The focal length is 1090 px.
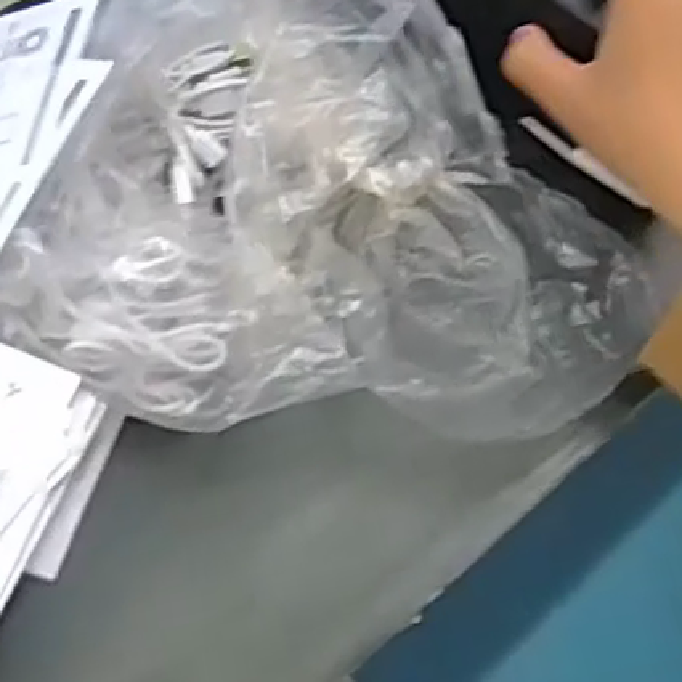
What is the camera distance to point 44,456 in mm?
348

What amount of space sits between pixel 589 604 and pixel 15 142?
0.850 metres

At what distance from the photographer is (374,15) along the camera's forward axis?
0.404 meters

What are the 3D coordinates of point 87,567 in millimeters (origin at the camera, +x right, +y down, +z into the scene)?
(-89, 78, 387)

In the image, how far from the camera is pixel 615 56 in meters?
0.415

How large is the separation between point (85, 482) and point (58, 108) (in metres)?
0.130

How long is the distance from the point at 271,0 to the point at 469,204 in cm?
11.1

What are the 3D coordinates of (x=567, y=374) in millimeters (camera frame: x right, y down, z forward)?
(85, 12, 423)

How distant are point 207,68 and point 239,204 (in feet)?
0.195

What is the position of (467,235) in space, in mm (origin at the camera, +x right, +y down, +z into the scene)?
(49, -42, 425)

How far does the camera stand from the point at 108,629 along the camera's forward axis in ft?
1.258

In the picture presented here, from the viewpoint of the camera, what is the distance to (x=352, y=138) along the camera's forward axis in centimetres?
40.7

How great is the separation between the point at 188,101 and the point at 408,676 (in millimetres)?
852

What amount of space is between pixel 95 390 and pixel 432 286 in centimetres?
12.6

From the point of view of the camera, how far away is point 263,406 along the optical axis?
359 millimetres

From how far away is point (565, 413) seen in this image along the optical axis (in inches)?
16.50

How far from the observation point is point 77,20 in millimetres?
381

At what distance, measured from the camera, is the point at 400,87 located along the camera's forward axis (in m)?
0.426
